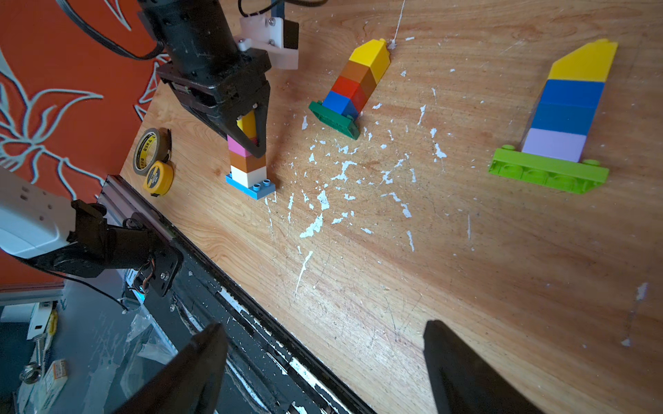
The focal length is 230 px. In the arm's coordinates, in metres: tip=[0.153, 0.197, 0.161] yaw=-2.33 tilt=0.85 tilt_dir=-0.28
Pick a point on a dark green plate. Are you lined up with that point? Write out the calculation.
Dark green plate: pixel (333, 120)
Where the gripper would land, going straight down: (398, 298)
Error right in the image ≈ -0.052 m
Error up in the image ≈ 0.178 m
Image right, in the arm's axes = (cos(yaw), sin(yaw)) = (cos(-2.33), sin(-2.33)) = (-0.688, -0.725)
Image up, in the arm's axes = (-sin(yaw), cos(yaw)) = (0.725, -0.688)
Move = error right × image right + error up × image up = -0.052 × (-0.688, -0.725) + 0.178 × (0.725, -0.688) = (0.165, -0.085) m
Target = tip + move = (0.153, 0.197) + (0.165, -0.085) = (0.318, 0.112) m
Length of the move = √(0.165² + (-0.085)²) = 0.186 m
Lined up (within 0.02 m)? 0.186 ≥ 0.02, so no
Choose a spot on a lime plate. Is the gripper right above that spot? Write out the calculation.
Lime plate: pixel (549, 171)
Where the gripper would land, going straight down: (398, 298)
Error right in the image ≈ 0.123 m
Error up in the image ≈ 0.092 m
Image right, in the arm's axes = (cos(yaw), sin(yaw)) = (cos(-2.33), sin(-2.33)) = (-0.688, -0.725)
Image up, in the arm's axes = (-sin(yaw), cos(yaw)) = (0.725, -0.688)
Move = error right × image right + error up × image up = 0.123 × (-0.688, -0.725) + 0.092 × (0.725, -0.688) = (-0.018, -0.152) m
Target = tip + move = (0.153, 0.197) + (-0.018, -0.152) = (0.135, 0.045) m
Length of the move = √((-0.018)² + (-0.152)²) = 0.153 m
Lined up (within 0.02 m)? 0.153 ≥ 0.02, so no
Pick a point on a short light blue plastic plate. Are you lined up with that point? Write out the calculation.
Short light blue plastic plate: pixel (256, 189)
Where the gripper would land, going straight down: (398, 298)
Error right in the image ≈ -0.166 m
Error up in the image ≈ 0.118 m
Image right, in the arm's axes = (cos(yaw), sin(yaw)) = (cos(-2.33), sin(-2.33)) = (-0.688, -0.725)
Image up, in the arm's axes = (-sin(yaw), cos(yaw)) = (0.725, -0.688)
Move = error right × image right + error up × image up = -0.166 × (-0.688, -0.725) + 0.118 × (0.725, -0.688) = (0.200, 0.039) m
Target = tip + move = (0.153, 0.197) + (0.200, 0.039) = (0.353, 0.236) m
Length of the move = √(0.200² + 0.039²) = 0.204 m
Lined up (within 0.02 m)? 0.204 ≥ 0.02, so no
